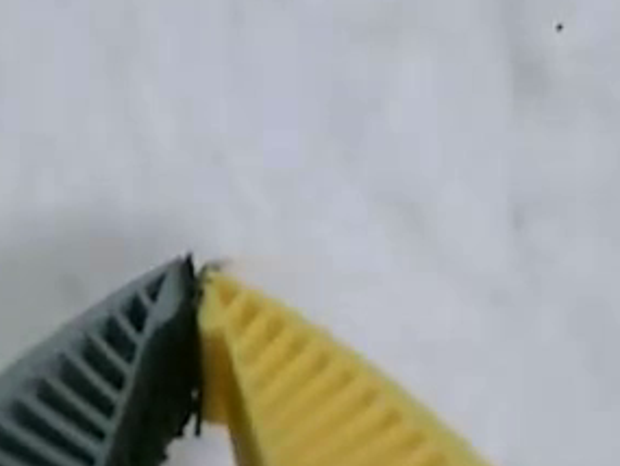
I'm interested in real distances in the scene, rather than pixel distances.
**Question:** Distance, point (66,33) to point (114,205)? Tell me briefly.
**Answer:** About 0.027m, straight-line.

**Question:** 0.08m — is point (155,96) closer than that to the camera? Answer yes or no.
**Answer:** No.

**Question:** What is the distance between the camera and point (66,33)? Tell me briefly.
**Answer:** It's 0.145m away.

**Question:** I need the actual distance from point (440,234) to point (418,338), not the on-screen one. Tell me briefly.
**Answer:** Somewhere around 0.015m.

